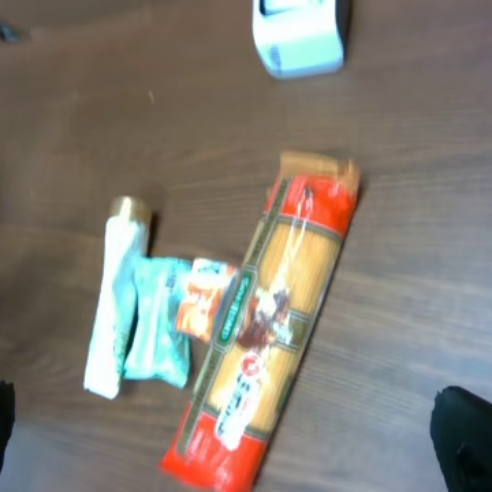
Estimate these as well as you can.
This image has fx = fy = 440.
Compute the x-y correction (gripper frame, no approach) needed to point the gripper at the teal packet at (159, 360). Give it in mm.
64mm to the left, then 210mm down
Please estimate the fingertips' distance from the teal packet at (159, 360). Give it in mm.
Roughly 351mm
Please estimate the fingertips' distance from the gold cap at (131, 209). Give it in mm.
Roughly 420mm
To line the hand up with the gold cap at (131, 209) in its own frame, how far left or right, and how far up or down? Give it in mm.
104mm to the left, then 99mm down
